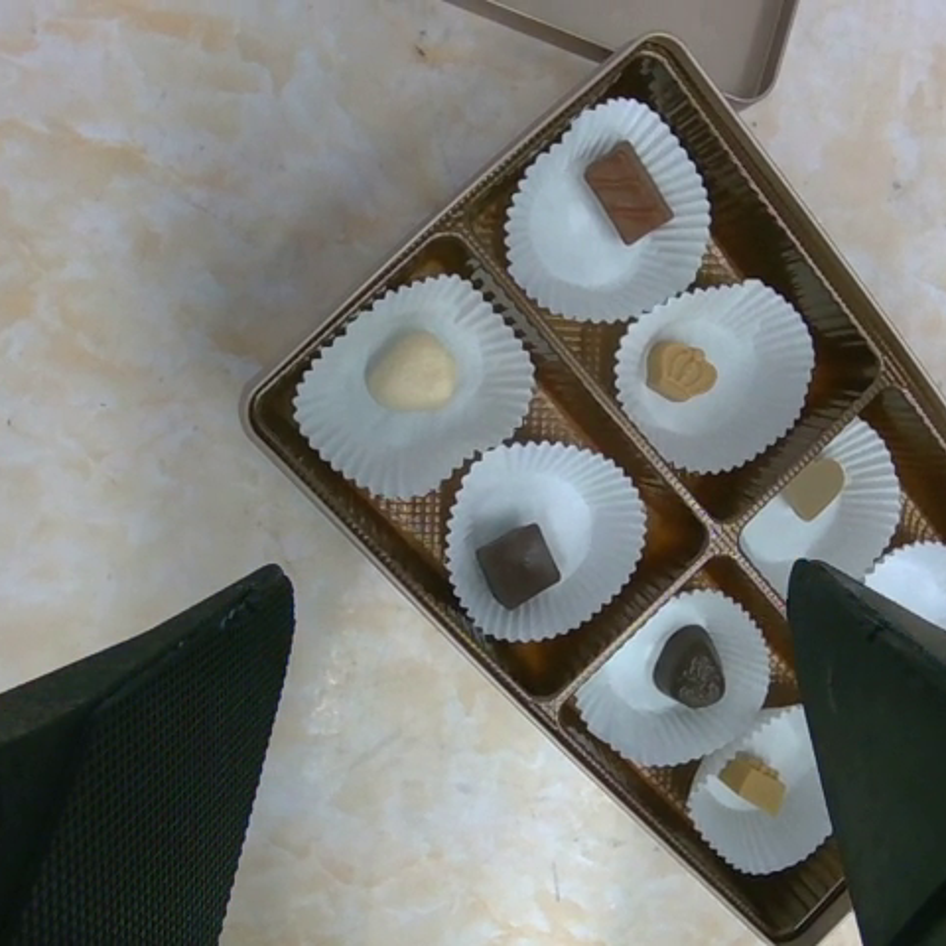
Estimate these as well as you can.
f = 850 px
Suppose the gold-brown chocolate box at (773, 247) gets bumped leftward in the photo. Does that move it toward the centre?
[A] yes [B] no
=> [A] yes
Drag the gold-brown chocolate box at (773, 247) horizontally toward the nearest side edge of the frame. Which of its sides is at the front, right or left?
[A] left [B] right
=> [B] right
